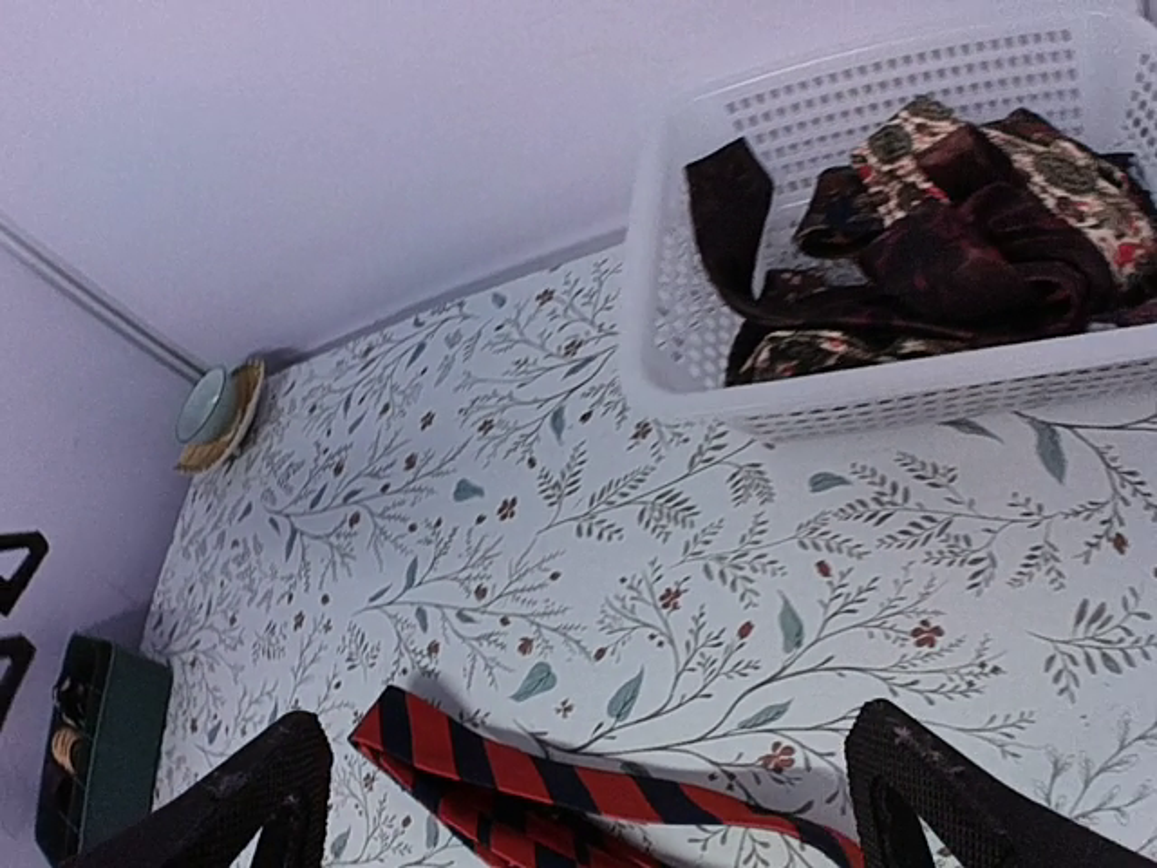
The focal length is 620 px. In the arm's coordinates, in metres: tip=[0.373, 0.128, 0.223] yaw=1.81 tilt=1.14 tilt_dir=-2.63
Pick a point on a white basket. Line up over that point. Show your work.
White basket: pixel (808, 107)
Going straight down, the gripper lands at: (825, 768)
Error right in the image: about 0.105 m (as if seen from straight overhead; perspective puts the point's pixel left of the landing spot)
Error up in the image: about 0.366 m
Image right, in the arm's axes = (cos(yaw), sin(yaw)) = (cos(1.81), sin(1.81)) = (-0.237, 0.972)
Image up, in the arm's axes = (-sin(yaw), cos(yaw)) = (-0.972, -0.237)
Move = error right * image right + error up * image up = 0.105 * (-0.237, 0.972) + 0.366 * (-0.972, -0.237) = (-0.381, 0.015) m
Goal = tip + move = (0.373, 0.128) + (-0.381, 0.015) = (-0.008, 0.143) m
Distance to move = sqrt((-0.381)^2 + 0.015^2) = 0.381 m
Already lined up (within 0.02 m)? 0.381 >= 0.02, so no
